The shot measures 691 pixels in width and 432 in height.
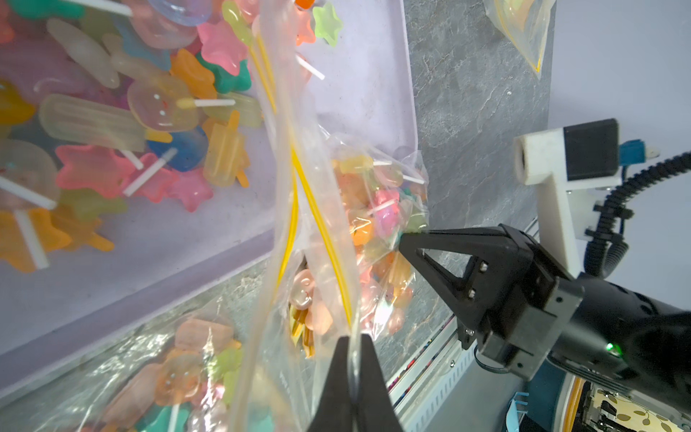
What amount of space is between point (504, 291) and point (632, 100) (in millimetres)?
465

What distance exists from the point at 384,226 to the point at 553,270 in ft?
0.340

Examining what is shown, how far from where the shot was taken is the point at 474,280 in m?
0.163

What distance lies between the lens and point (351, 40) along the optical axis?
0.163 m

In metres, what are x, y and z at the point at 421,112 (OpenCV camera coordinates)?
(0.067, -0.086, 0.221)

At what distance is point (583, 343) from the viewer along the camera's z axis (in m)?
0.144

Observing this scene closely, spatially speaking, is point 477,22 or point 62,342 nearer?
point 62,342

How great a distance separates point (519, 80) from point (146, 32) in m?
0.418

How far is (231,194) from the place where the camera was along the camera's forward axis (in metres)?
0.132

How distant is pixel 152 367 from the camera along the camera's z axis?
0.397 ft

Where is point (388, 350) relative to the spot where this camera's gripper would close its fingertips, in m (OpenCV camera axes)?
(0.041, 0.078, 0.148)

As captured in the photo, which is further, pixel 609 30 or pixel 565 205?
pixel 609 30

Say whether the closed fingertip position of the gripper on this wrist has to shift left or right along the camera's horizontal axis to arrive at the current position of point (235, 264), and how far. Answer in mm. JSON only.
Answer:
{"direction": "left", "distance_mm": 62}

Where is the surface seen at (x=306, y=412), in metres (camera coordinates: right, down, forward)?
(-0.027, 0.124, 0.162)

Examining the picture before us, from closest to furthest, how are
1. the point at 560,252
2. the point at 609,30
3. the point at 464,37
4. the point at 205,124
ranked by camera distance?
the point at 205,124, the point at 560,252, the point at 464,37, the point at 609,30

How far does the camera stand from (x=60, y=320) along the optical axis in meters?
0.100

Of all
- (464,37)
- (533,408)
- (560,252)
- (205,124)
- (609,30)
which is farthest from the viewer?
(533,408)

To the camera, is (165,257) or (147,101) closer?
(147,101)

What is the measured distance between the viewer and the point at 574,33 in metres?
0.393

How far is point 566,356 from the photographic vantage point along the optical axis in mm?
155

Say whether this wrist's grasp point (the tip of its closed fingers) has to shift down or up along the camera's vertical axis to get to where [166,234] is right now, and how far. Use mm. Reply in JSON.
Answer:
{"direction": "up", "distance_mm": 41}

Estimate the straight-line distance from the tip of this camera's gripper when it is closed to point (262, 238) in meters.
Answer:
0.080

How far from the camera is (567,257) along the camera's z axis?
14.2 cm

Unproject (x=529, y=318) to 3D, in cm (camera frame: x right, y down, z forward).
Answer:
(10.4, 5.6, 13.9)

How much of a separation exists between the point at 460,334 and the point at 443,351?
4.0 centimetres

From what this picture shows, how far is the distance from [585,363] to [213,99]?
0.251 metres

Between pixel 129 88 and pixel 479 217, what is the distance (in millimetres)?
351
